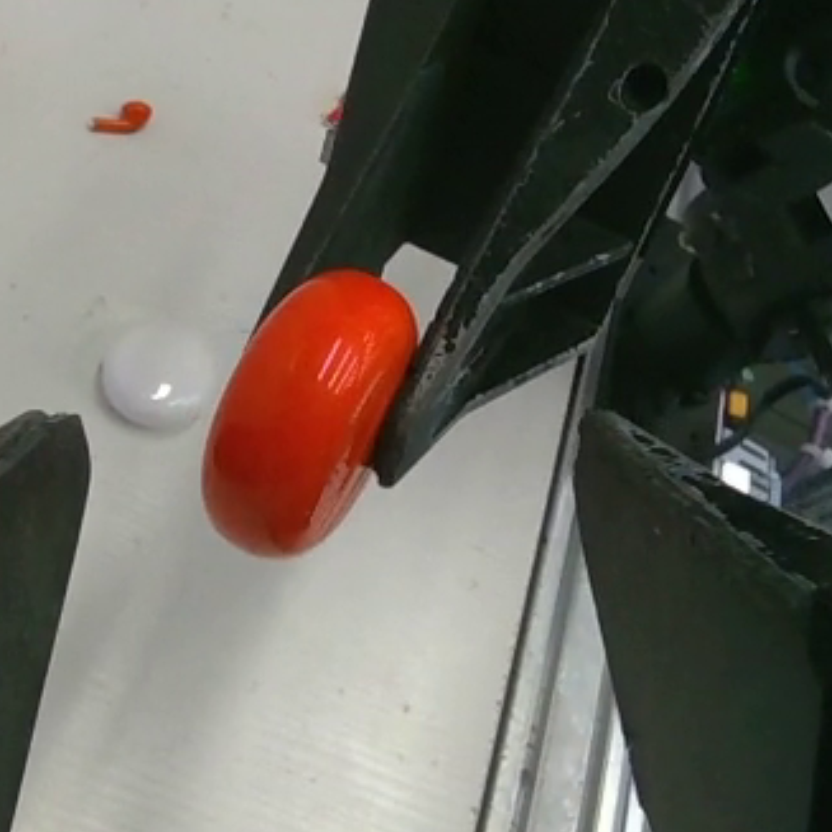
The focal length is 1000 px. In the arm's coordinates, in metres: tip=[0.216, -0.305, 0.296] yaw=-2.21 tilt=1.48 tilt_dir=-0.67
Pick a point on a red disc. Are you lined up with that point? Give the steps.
Red disc: at (319, 372)
Spot straight below the gripper: (325, 433)
Gap right in the image: about -0.003 m
Gap up in the image: about 0.006 m
Image right, in the arm's axes = (cos(yaw), sin(yaw)) = (cos(-2.21), sin(-2.21)) = (-0.597, -0.803)
Image up, in the arm's axes = (-sin(yaw), cos(yaw)) = (0.803, -0.597)
Move = gap right * image right + gap up * image up = -0.003 * (-0.597, -0.803) + 0.006 * (0.803, -0.597) = (0.007, -0.001) m
Goal = tip + move = (0.216, -0.305) + (0.007, -0.001) = (0.223, -0.306) m
Length of the move = sqrt(0.007^2 + (-0.001)^2) = 0.007 m
Lined up (within 0.02 m)? 0.007 < 0.02, so yes
